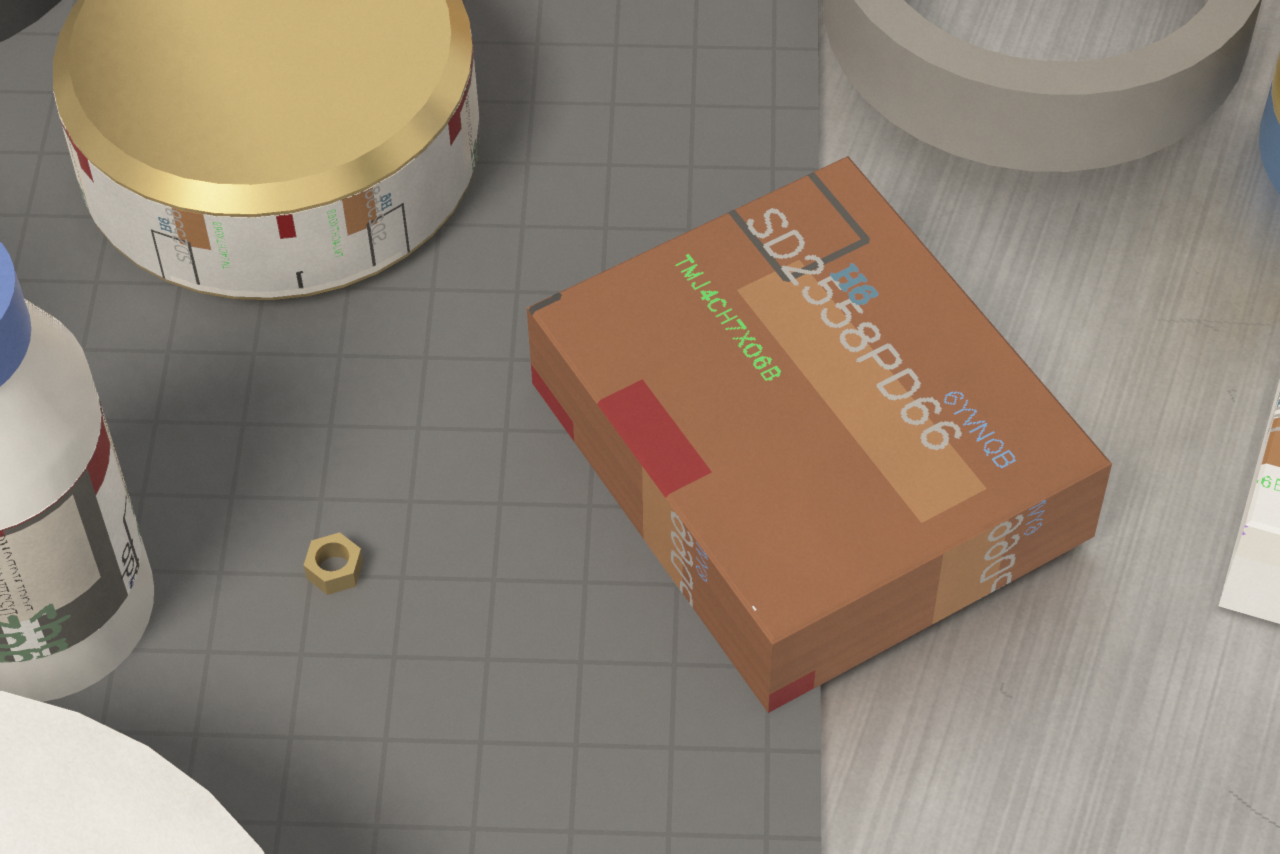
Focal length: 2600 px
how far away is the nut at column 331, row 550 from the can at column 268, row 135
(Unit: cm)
8.4 cm
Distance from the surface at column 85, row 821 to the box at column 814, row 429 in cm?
14.8 cm
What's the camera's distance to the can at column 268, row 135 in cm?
51.0 cm
